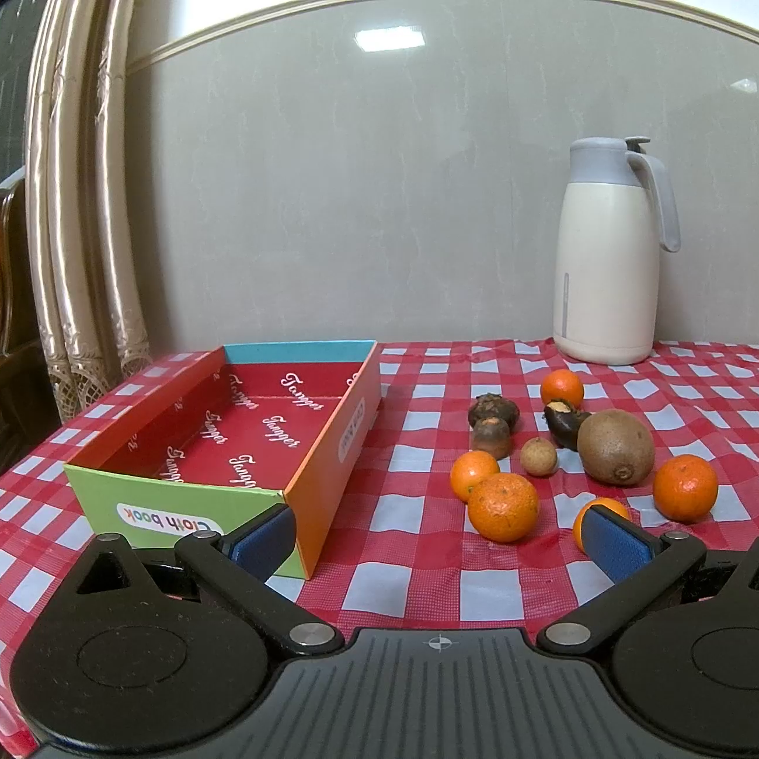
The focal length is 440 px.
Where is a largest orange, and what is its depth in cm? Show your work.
Position in the image: (503, 504)
Opposite edges: (467, 507), (538, 507)
Size in pixels = 538 - 467 = 71 px
Physical size ≈ 3.8 cm
Distance = focal length * physical size / size in pixels = 440 * 3.8 / 71 = 23.5 cm
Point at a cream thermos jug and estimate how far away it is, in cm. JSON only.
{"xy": [620, 209], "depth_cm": 41.3}
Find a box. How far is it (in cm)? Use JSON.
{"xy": [257, 425], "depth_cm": 36.9}
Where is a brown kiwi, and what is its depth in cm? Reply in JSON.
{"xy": [613, 441], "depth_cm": 26.4}
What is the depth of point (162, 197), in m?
0.557
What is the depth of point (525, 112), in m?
0.490
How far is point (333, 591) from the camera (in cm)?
20.3
